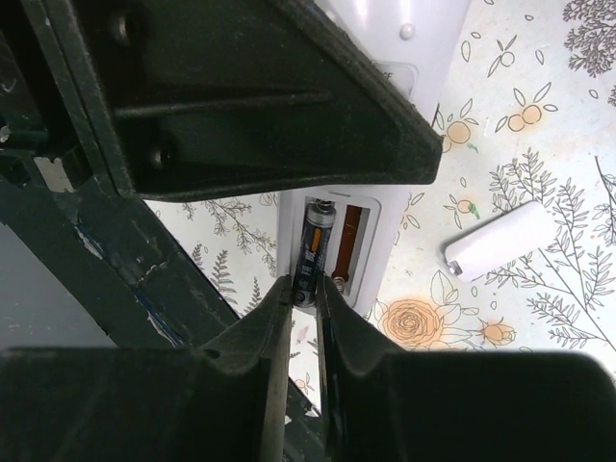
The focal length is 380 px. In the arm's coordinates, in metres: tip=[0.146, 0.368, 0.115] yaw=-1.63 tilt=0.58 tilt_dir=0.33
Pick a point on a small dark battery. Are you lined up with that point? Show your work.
Small dark battery: pixel (320, 217)
Going straight down, the gripper lands at: (304, 283)
Error right in the image: about 0.009 m
Error up in the image: about 0.032 m
Image right, in the arm's axes = (cos(yaw), sin(yaw)) = (cos(-1.63), sin(-1.63)) = (-0.059, -0.998)
Image up, in the arm's axes = (-sin(yaw), cos(yaw)) = (0.998, -0.059)
Move = error right * image right + error up * image up = 0.009 * (-0.059, -0.998) + 0.032 * (0.998, -0.059) = (0.031, -0.011) m
New position = tip + move = (0.146, 0.368) + (0.031, -0.011) = (0.177, 0.357) m
Distance to move = sqrt(0.031^2 + (-0.011)^2) = 0.033 m
Lined up (within 0.02 m)? 0.033 >= 0.02, so no
